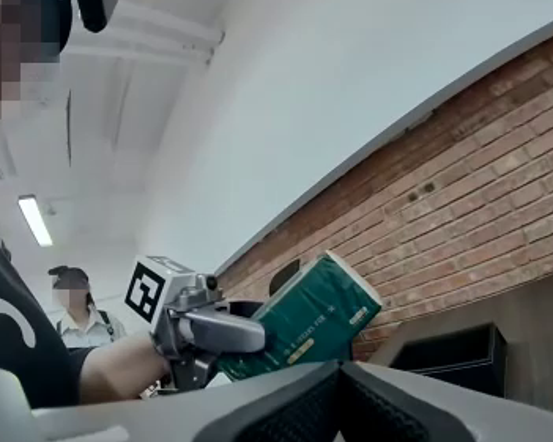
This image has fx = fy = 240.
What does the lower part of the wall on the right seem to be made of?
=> It seems to be made of reddish-brown bricks.
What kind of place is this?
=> An indoor room
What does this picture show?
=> A hand-held gripper with a black-and-white marker cube on it is by a green package in a room, with people nearby whose faces are blurred.
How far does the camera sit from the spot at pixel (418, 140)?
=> 725 millimetres or so.
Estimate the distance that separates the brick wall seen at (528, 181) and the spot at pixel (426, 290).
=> My estimate is 515 millimetres.
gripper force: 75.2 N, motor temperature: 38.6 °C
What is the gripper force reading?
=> The gripper force is 75.2 N.
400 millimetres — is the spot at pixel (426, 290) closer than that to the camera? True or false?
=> false
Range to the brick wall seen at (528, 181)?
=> Depth: 454 millimetres.
